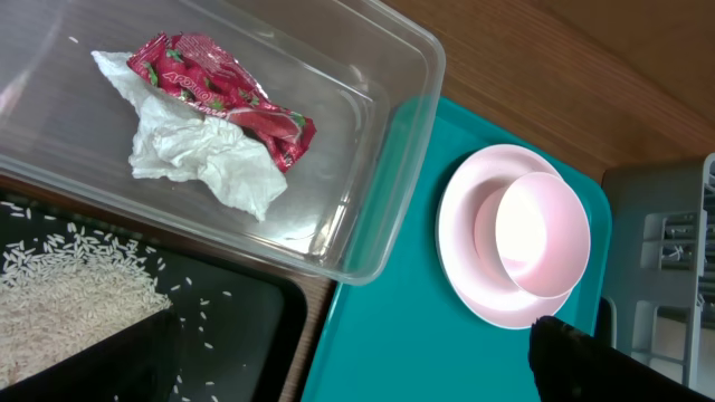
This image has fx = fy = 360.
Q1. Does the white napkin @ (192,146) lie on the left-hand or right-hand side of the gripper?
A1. Left

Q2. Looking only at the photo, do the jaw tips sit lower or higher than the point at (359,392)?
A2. Higher

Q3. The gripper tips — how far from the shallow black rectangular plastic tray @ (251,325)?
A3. 22.3 cm

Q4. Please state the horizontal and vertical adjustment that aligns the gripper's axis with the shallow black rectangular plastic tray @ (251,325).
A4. 8.5 cm left / 14.5 cm down

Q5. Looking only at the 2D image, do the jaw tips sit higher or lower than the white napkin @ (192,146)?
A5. Lower

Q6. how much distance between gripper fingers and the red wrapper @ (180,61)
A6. 23.9 cm

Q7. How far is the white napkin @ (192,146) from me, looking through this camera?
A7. 25.6 cm

